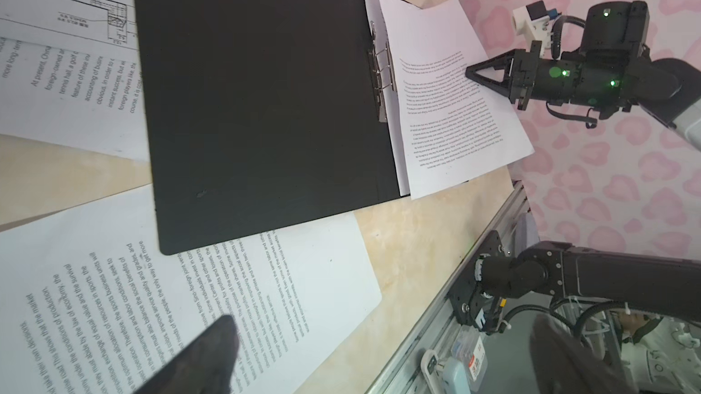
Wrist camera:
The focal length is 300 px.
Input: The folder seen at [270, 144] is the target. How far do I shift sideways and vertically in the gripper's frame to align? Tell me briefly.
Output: It's 10.9 centimeters left and 3.7 centimeters down.
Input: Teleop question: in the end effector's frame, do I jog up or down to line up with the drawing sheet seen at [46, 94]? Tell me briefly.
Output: Go up.
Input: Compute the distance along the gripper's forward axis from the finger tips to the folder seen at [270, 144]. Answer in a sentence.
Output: In the gripper's forward direction, the gap from the tips to the folder seen at [270, 144] measures 21.8 centimeters.
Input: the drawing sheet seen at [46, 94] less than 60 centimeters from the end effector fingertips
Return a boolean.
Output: true
